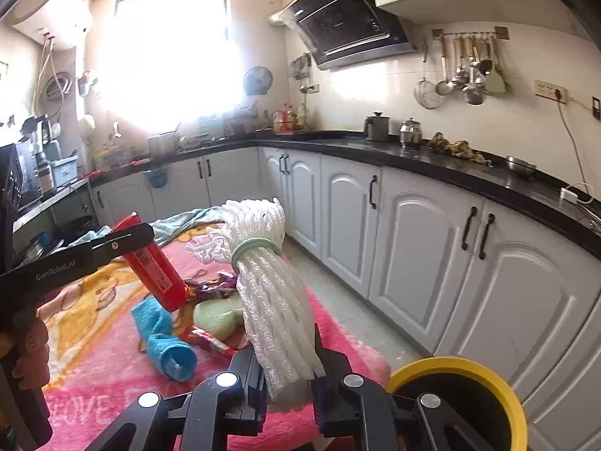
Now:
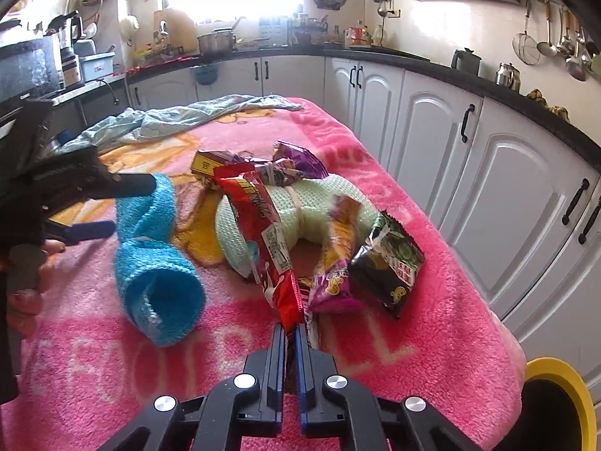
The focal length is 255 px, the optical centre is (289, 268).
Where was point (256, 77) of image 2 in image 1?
[201, 175]
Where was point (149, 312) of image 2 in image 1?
[175, 364]
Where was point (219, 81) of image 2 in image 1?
[169, 183]
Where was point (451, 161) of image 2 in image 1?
[367, 227]
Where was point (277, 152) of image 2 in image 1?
[219, 278]
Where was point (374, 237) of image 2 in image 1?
hidden
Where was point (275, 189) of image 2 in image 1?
[221, 301]
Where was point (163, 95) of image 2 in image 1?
[123, 198]
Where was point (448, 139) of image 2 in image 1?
[361, 209]
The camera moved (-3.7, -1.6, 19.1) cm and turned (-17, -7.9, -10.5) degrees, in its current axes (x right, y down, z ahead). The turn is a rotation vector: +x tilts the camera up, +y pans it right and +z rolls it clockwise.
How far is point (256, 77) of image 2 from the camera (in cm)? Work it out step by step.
Match in image 1: (201, 175)
Lens distortion: too large to triangulate
Depth by eye: about 125.0 cm
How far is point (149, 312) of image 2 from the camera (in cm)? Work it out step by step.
Match in image 1: (175, 364)
Lens distortion: too large to triangulate
Depth by eye: about 11.6 cm
